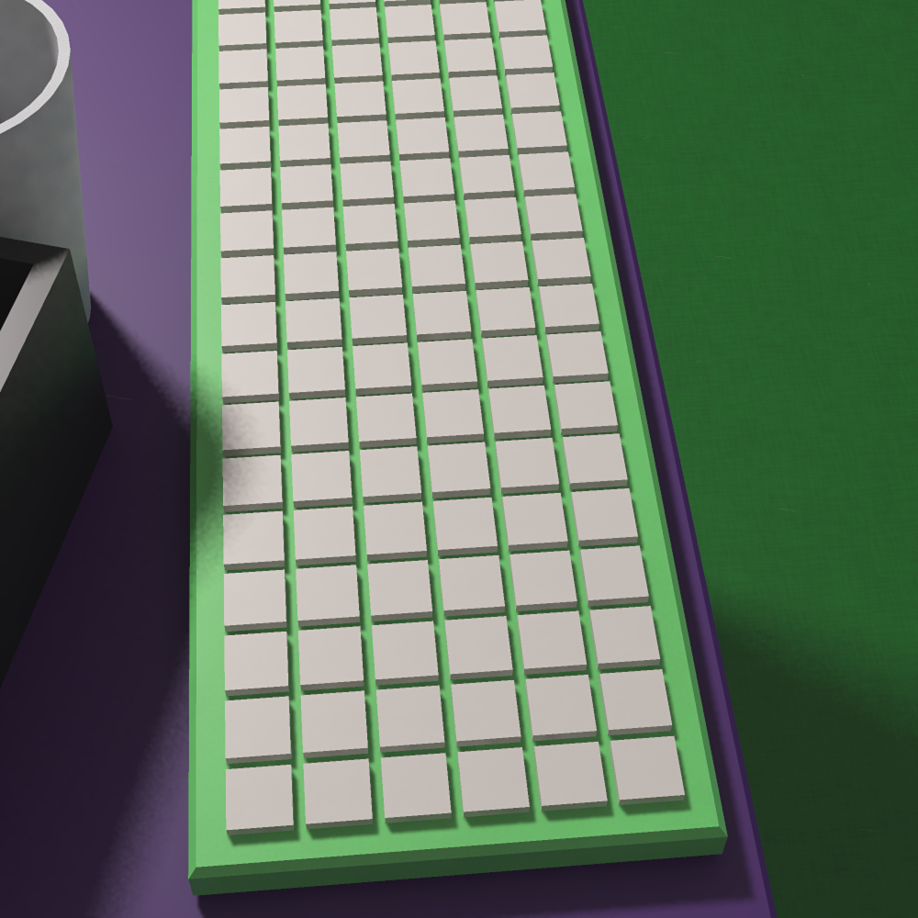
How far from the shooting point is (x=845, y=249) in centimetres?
168.5

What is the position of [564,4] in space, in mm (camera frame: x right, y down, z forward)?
(37, -159, 605)

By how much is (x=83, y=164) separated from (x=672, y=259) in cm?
115.5

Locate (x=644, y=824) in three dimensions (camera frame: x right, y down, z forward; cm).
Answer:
(4.5, 8.9, 41.9)

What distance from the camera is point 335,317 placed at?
511mm

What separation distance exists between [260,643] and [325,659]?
18mm

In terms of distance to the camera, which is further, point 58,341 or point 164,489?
point 164,489

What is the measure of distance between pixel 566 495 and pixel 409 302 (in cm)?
8.3

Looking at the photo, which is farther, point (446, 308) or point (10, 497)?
point (446, 308)

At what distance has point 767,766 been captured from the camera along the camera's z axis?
1.352 metres

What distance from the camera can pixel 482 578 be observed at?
0.457 metres

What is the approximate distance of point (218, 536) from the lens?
0.468 meters

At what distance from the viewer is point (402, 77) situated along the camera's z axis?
57.7cm

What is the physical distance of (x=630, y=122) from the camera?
1789 millimetres

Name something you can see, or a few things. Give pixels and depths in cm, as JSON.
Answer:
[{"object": "keyboard", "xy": [419, 464], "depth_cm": 48.3}]

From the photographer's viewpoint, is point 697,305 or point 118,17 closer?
point 118,17

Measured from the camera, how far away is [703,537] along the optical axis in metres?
1.481

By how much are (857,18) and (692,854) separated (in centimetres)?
162.1
